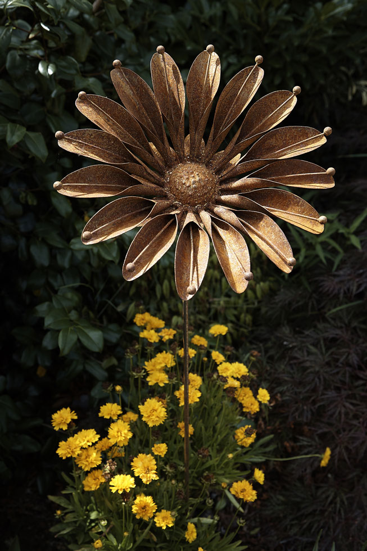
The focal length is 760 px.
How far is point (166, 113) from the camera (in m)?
0.86
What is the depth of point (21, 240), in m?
1.20
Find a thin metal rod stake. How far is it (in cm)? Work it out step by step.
Position in the image: (185, 391)
Edges: (185, 300), (187, 497)
Span in pixels = √((187 - 185)² + (497 - 300)²) = 197 px
Actual span ≈ 23.7 cm
Depth = focal length · actual span / span in pixels = 760 · 23.7 / 197 = 91.4 cm
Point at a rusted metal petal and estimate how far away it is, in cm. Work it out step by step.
Position in the image: (202, 93)
Edges: (191, 154), (211, 45)
Span in pixels = √((211 - 191)² + (154 - 45)²) = 111 px
Actual span ≈ 12.7 cm
Depth = focal length · actual span / span in pixels = 760 · 12.7 / 111 = 87.0 cm
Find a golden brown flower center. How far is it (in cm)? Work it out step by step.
Position in the image: (192, 184)
Edges: (167, 176), (216, 192)
Span in pixels = √((216 - 167)² + (192 - 176)²) = 52 px
Actual span ≈ 5.8 cm
Depth = focal length · actual span / span in pixels = 760 · 5.8 / 52 = 84.8 cm
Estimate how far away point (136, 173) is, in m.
0.85
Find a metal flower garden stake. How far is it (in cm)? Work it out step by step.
Position in the image: (195, 172)
Edges: (77, 98), (320, 230)
Span in pixels = √((320 - 77)² + (230 - 98)²) = 277 px
Actual span ≈ 30.7 cm
Depth = focal length · actual span / span in pixels = 760 · 30.7 / 277 = 84.2 cm
